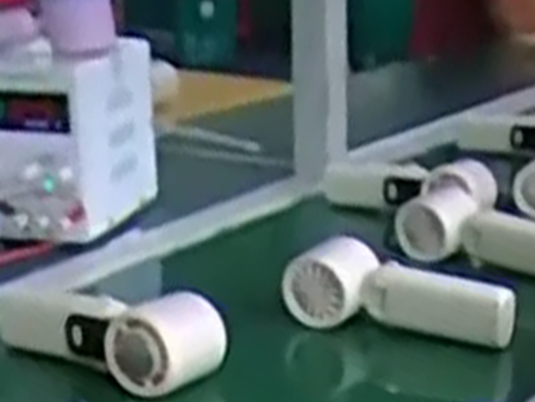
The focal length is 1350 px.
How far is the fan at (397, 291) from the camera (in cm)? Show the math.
Edges: (282, 276), (515, 302)
Physical size: about 17.2 cm
Size in the image = sqrt((515 - 282)^2 + (302 - 276)^2) = 234 px
Depth = focal length * physical size / size in the image = 1350 * 17.2 / 234 = 99.2 cm
